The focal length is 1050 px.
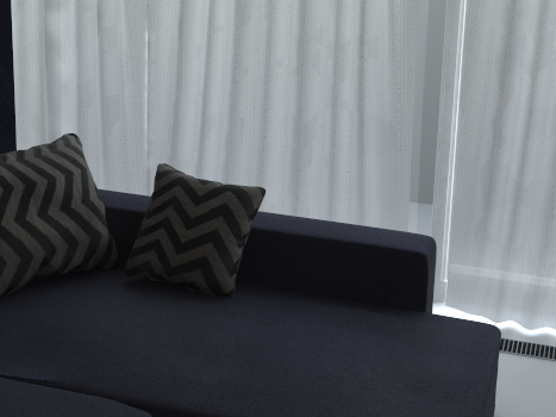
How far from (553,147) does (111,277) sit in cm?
165

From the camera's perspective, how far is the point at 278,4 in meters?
4.06

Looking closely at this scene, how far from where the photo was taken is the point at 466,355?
328 cm

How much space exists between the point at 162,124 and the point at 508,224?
4.82ft

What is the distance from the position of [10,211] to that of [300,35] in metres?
1.28

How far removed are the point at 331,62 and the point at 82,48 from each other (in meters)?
1.07

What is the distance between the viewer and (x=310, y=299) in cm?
359

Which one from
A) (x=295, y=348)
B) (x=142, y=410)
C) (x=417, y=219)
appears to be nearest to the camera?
(x=142, y=410)

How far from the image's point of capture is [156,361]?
3.14m

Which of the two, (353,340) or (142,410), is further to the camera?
(353,340)

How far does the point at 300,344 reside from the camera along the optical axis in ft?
10.7

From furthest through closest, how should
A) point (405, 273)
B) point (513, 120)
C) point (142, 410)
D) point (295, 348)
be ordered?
point (513, 120) → point (405, 273) → point (295, 348) → point (142, 410)

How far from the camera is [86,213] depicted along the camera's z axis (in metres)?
3.65

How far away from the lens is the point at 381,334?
3.36 meters

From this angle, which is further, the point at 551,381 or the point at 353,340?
the point at 551,381

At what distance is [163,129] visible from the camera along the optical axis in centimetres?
440

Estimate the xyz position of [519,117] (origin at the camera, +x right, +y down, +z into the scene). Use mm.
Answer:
(902, -337, 3891)

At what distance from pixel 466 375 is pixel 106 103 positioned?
78.2 inches

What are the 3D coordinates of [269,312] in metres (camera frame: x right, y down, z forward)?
(-0.03, 0.33, 3.46)

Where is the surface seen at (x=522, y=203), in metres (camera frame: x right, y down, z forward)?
(0.92, -0.02, 3.96)

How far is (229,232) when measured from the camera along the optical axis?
356 cm

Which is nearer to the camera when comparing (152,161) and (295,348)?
(295,348)

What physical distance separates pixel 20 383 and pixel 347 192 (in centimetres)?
164
